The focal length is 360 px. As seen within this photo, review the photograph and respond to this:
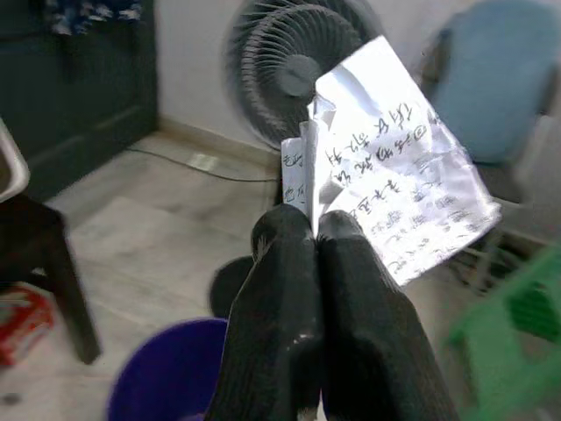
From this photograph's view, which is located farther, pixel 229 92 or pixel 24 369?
pixel 24 369

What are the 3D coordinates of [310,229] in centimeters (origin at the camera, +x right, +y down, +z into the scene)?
(0.8, 0.5, 8.8)

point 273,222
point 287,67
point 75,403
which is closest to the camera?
point 273,222

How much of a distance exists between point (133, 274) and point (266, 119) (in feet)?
2.125

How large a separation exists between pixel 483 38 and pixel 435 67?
0.141m

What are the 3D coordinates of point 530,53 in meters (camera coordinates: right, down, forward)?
(0.679, -0.420, 0.964)

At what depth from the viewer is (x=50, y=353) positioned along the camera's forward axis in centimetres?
83.7

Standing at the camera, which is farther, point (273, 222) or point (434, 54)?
point (434, 54)

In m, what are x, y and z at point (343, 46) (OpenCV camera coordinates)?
(0.095, -0.243, 0.533)

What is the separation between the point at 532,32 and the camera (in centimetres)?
95.8

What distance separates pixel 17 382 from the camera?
796 mm

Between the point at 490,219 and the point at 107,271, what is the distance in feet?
3.440

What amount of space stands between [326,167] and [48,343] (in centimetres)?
98.6

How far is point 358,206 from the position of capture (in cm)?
11.6

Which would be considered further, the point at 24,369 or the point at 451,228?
the point at 24,369

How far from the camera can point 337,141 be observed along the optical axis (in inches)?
4.29

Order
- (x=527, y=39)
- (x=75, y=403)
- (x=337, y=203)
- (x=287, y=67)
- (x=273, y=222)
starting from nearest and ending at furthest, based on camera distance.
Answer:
(x=273, y=222)
(x=337, y=203)
(x=287, y=67)
(x=75, y=403)
(x=527, y=39)

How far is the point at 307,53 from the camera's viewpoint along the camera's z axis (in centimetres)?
54.7

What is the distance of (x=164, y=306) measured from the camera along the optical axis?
3.096ft

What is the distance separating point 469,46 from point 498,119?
223 mm

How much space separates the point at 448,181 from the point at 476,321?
99.0cm

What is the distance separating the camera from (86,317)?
30.04 inches

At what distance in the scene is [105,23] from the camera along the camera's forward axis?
3.756ft
